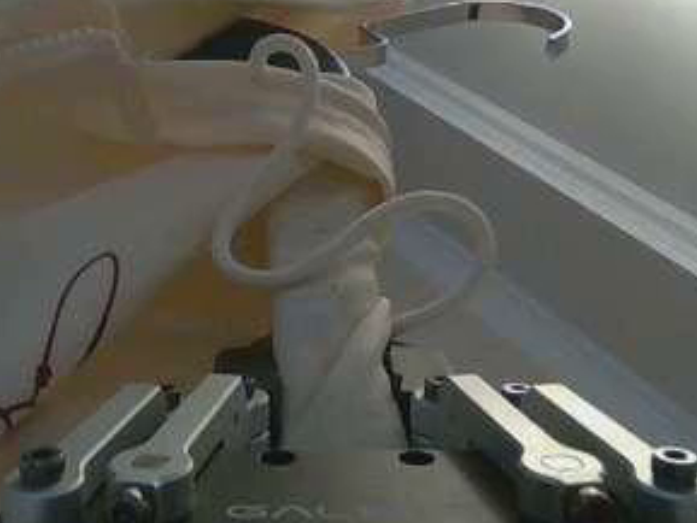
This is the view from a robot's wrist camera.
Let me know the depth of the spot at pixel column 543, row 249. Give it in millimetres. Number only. 3820
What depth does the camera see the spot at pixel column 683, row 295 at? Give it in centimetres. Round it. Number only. 321
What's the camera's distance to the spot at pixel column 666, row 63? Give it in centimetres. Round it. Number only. 269
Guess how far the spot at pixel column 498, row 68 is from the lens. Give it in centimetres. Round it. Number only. 345
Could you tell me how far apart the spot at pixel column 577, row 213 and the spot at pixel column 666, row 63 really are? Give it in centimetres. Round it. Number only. 81
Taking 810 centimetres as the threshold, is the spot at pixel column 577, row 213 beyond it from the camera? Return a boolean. false
